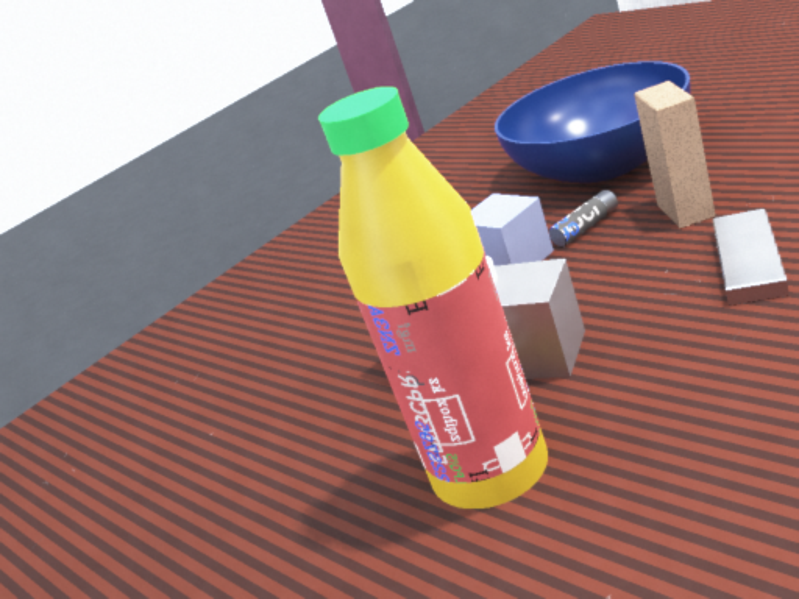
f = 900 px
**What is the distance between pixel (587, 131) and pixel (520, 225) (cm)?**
18.0

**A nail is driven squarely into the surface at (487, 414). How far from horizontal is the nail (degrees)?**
0

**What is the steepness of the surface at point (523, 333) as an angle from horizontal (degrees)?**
90

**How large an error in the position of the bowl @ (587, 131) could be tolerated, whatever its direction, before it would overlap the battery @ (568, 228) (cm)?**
1.8

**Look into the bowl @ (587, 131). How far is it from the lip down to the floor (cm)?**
4.5

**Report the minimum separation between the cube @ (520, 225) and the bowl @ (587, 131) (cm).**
4.7

